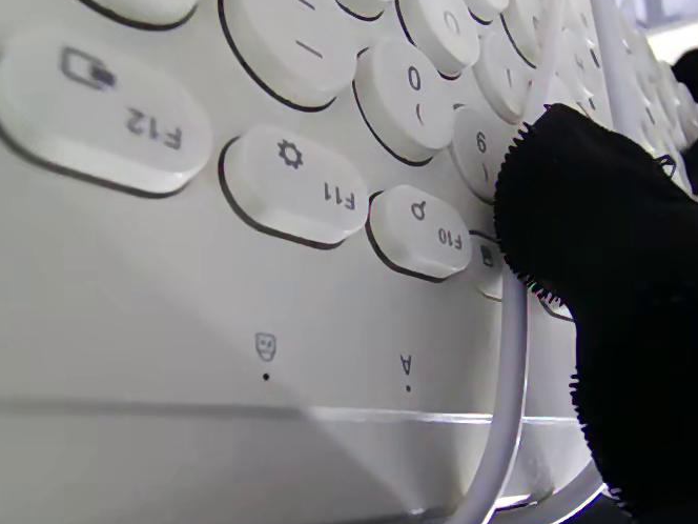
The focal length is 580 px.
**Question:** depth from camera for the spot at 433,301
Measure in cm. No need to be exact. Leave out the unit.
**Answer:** 9

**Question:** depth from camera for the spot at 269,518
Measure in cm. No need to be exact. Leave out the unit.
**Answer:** 6

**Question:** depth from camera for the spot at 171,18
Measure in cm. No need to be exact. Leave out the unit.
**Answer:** 7

